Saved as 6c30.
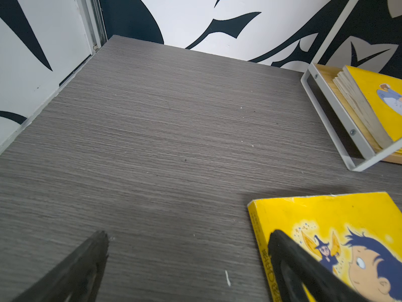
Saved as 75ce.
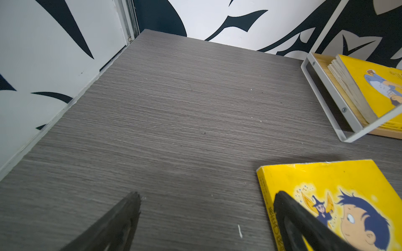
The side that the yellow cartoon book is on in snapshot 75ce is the right.
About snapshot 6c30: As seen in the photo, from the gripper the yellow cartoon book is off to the right.
